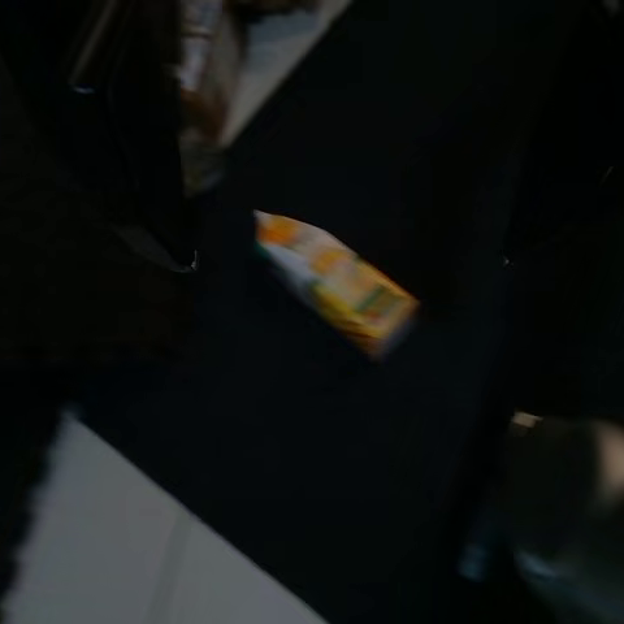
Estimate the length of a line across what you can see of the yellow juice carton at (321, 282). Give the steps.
Actual span ≈ 8.0 cm
Edges: (306, 302), (348, 249)
Apparent span = sqrt((348 - 306)^2 + (302 - 249)^2) = 68 px
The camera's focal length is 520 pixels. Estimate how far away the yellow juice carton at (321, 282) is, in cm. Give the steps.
Depth = focal length * actual span / apparent span = 520 * 8.0 / 68 = 61.2 cm
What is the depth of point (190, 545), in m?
0.57
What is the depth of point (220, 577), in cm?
56.1
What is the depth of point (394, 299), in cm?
57.9
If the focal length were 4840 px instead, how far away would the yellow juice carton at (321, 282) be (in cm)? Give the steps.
Depth = focal length * actual span / apparent span = 4840 * 8.0 / 68 = 569.4 cm
